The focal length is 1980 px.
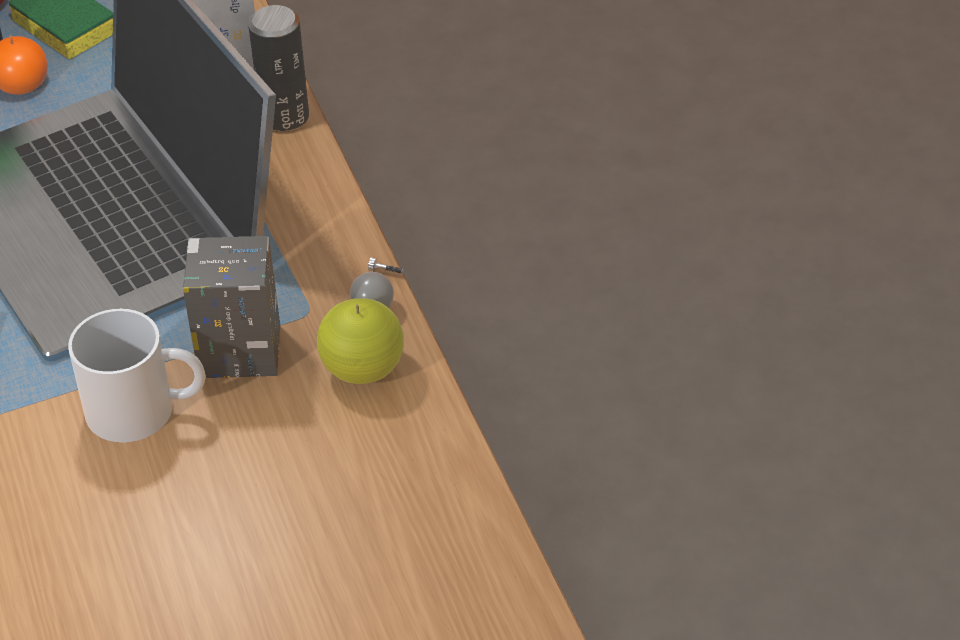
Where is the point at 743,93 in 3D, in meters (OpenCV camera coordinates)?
(0.468, -0.403, 3.524)

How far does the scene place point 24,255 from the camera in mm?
1980

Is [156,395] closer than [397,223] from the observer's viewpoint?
Yes

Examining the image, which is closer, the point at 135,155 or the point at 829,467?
the point at 135,155

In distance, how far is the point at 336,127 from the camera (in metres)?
3.480

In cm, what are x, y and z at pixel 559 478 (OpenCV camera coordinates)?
(11.7, 23.3, 291.3)

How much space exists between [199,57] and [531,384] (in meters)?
1.212

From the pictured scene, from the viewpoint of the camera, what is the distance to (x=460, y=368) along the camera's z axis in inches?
120.89

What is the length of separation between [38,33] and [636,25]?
1.649 metres

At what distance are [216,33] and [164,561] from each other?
51.5 centimetres

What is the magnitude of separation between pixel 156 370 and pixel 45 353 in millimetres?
157

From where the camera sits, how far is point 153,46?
79.98 inches

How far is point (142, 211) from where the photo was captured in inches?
79.56

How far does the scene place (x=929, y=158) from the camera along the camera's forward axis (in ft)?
11.133

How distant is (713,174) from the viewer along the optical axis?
132.87 inches

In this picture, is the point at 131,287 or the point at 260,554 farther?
the point at 131,287

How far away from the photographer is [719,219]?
3296mm
